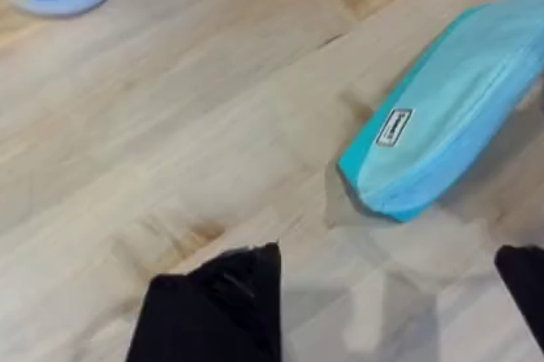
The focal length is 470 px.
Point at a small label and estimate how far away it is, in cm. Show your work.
Location: (393, 129)
Opposite edges: (382, 147), (404, 108)
Apparent size = √((404 - 382)² + (147 - 108)²) = 45 px
True size ≈ 3.2 cm
Depth = focal length · true size / apparent size = 470 · 3.2 / 45 = 33.4 cm
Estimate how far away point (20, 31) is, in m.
0.386
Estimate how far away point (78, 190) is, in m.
0.362
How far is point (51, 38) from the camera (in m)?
0.388
